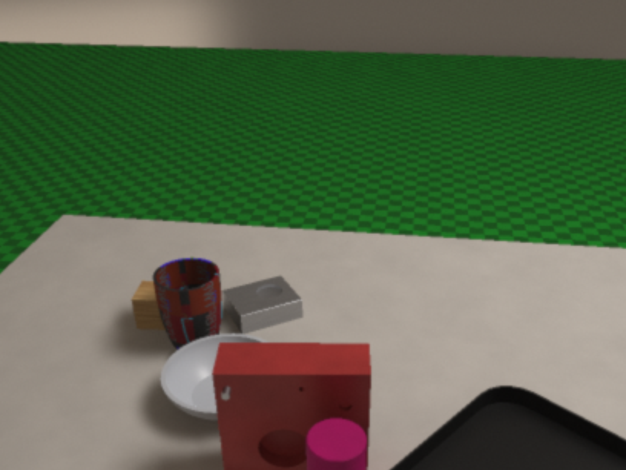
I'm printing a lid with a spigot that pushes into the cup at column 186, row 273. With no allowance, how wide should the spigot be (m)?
Around 0.059 m.
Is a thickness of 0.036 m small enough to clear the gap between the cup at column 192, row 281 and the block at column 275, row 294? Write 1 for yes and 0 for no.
0
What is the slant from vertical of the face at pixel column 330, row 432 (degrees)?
Around 90°.
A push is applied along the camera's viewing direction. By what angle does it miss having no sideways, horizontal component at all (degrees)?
Around 63°.
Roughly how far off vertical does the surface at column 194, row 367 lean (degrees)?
Around 43°.
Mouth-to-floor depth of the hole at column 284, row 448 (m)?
Around 0.013 m.
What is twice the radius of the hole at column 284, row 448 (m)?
Around 0.042 m.
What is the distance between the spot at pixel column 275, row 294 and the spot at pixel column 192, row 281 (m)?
Around 0.095 m.
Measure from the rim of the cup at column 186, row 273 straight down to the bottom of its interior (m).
Around 0.072 m.
